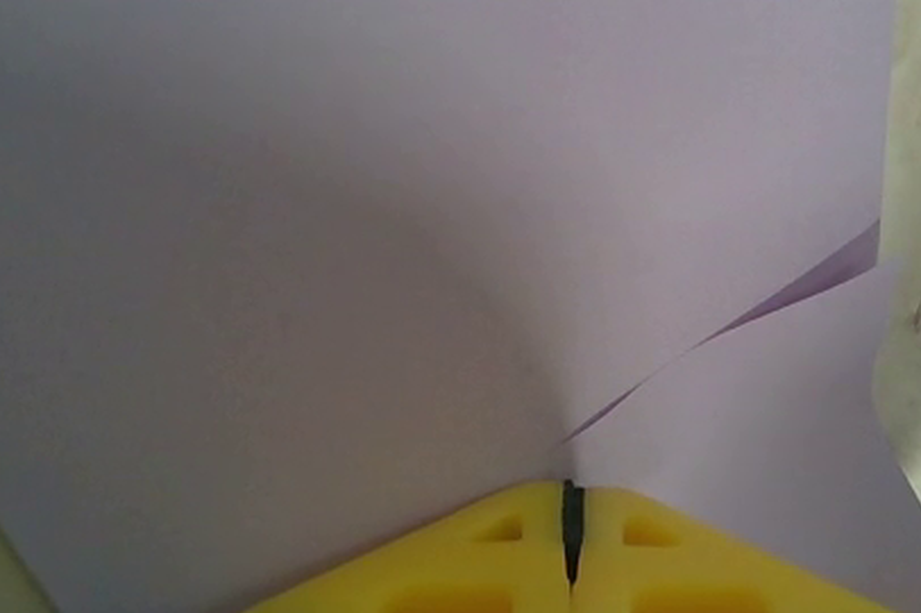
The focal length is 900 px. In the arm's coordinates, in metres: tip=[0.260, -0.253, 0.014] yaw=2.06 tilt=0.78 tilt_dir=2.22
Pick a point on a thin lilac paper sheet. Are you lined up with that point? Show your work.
Thin lilac paper sheet: pixel (370, 44)
Spot straight below the gripper: (554, 522)
Gap right in the image ~ -0.019 m
Gap up in the image ~ 0.053 m
Image right, in the arm's axes = (cos(yaw), sin(yaw)) = (cos(2.06), sin(2.06)) = (-0.470, 0.883)
Image up, in the arm's axes = (-sin(yaw), cos(yaw)) = (-0.883, -0.470)
Move = gap right * image right + gap up * image up = -0.019 * (-0.470, 0.883) + 0.053 * (-0.883, -0.470) = (-0.038, -0.042) m
Target = tip + move = (0.260, -0.253) + (-0.038, -0.042) = (0.222, -0.295) m
Distance to move = sqrt((-0.038)**2 + (-0.042)**2) = 0.057 m
Lined up (within 0.02 m)? 0.057 >= 0.02, so no
